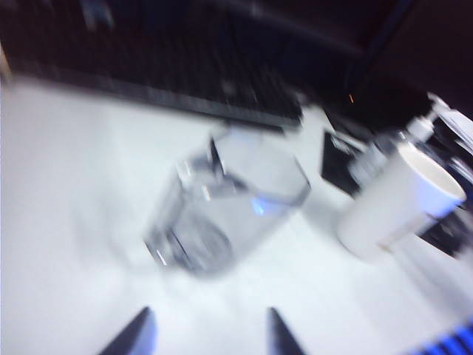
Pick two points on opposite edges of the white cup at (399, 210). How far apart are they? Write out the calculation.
True size ≈ 13.5 cm
Endpoints: (361, 257), (438, 164)
Size in pixels = √((438 − 361)² + (257 − 164)²) = 121 px
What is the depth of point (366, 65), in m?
0.699
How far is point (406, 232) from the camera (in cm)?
36.1
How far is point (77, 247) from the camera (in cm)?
23.5
